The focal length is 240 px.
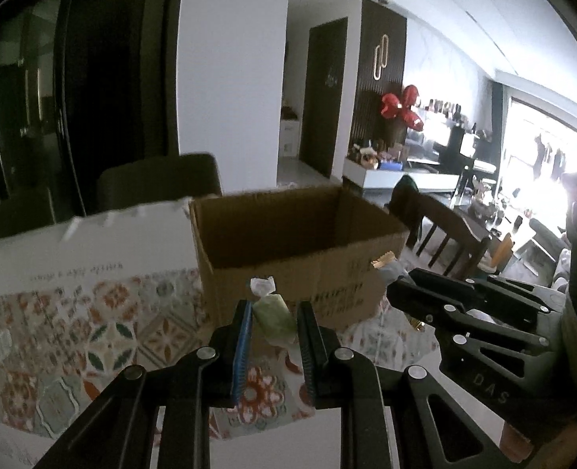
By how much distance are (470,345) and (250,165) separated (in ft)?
4.86

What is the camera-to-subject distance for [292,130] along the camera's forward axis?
340.9 cm

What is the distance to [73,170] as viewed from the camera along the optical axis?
3.416ft

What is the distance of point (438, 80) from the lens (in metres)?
2.35

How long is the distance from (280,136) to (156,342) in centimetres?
354.8

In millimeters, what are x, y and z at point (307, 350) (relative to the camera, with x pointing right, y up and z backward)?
(8, -44, -85)

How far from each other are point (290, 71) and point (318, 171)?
6.051 ft

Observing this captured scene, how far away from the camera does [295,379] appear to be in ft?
0.84

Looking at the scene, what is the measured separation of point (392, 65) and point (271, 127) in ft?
6.33

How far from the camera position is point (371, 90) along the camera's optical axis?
2.20m

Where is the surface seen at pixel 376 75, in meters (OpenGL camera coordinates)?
(0.962, 1.700, -2.075)

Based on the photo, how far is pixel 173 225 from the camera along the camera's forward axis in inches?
20.18

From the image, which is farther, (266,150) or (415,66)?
(415,66)

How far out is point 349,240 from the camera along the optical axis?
1.251 feet

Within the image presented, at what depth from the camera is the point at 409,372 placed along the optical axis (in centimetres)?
6.4

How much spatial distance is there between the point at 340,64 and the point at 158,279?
116.82 inches

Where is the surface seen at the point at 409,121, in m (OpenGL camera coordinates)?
(1.320, 1.224, -2.201)

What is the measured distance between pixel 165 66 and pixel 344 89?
2.04m

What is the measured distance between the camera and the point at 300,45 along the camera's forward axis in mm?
2902

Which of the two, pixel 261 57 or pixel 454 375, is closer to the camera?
pixel 454 375

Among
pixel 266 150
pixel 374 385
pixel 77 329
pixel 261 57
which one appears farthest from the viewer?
pixel 266 150

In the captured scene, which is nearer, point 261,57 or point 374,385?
point 374,385

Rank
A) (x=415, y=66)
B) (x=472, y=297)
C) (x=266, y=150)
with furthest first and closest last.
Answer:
(x=415, y=66) > (x=266, y=150) > (x=472, y=297)
